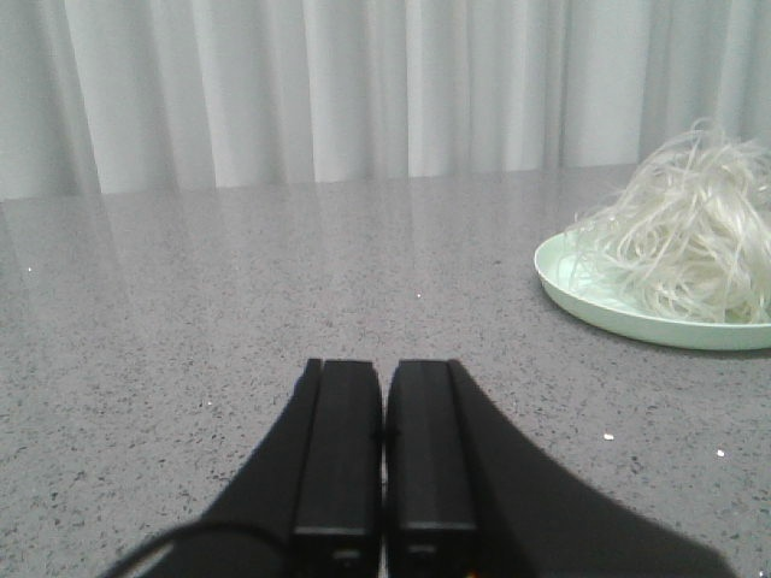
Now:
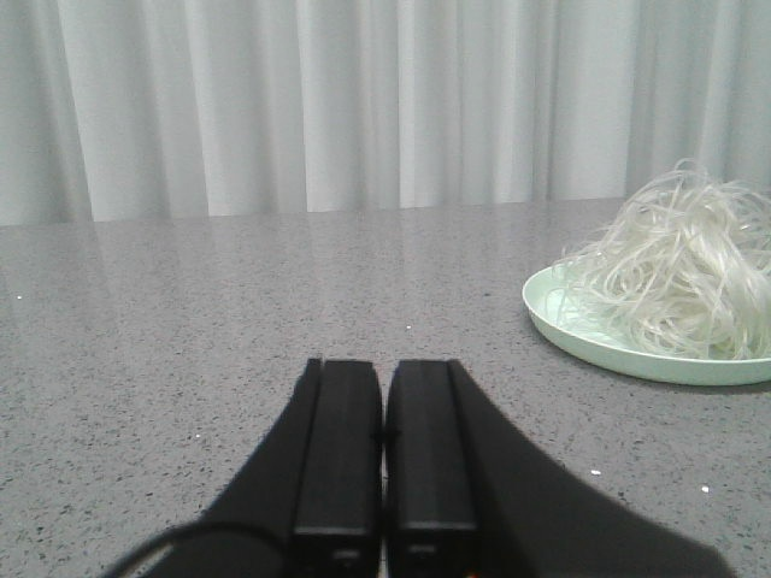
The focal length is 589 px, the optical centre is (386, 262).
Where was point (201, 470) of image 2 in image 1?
[213, 437]
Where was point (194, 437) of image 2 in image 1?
[206, 405]
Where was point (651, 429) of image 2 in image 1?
[664, 394]
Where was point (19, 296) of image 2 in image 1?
[30, 268]
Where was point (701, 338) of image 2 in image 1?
[717, 303]
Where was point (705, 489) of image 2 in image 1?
[720, 453]
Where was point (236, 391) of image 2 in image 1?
[246, 360]
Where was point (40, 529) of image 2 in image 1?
[54, 495]
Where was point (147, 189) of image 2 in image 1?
[154, 161]
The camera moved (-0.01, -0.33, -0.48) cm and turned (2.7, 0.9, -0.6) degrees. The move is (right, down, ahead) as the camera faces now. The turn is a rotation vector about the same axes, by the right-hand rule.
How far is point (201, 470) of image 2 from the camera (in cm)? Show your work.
Same point in image 1: (213, 437)
Lens distortion: small
Corrected for the turn = (213, 437) rotated by (-2.7, -0.9, 0.6) degrees = (198, 467)
Parallax in x = 198 − 201 = -3 px, too small to triangulate
Estimated depth ≈ 28.0 cm
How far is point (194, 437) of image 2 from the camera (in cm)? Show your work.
Same point in image 1: (206, 405)
Lens distortion: small
Corrected for the turn = (206, 405) rotated by (-2.7, -0.9, 0.6) degrees = (192, 434)
Parallax in y = 434 − 437 = -3 px, too small to triangulate
Estimated depth ≈ 30.6 cm
